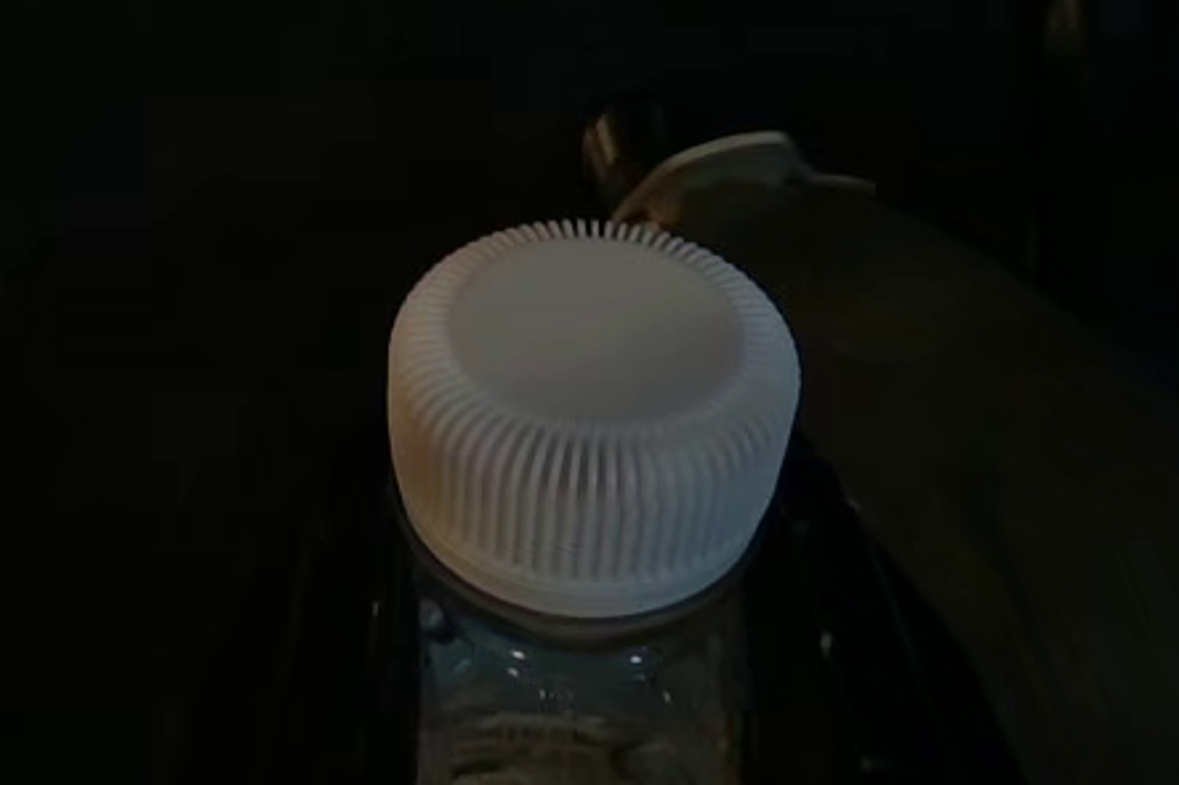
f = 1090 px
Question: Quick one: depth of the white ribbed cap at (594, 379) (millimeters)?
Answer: 73 millimeters

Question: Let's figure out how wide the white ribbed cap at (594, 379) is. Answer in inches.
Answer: 1.1 inches

